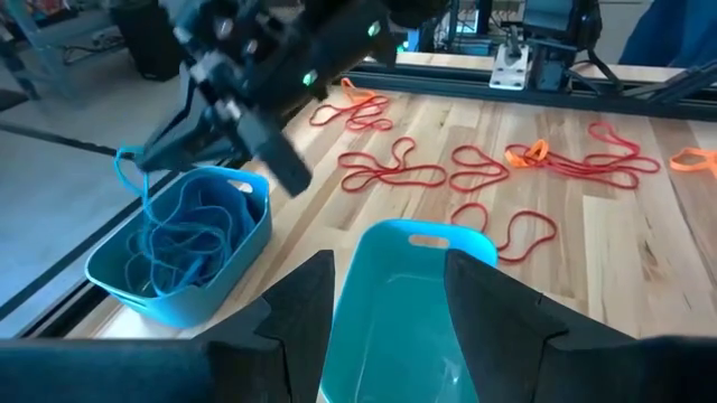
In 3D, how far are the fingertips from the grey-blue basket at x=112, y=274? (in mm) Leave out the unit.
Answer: 295
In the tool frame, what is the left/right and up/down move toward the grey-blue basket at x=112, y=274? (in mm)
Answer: left by 220, down by 104
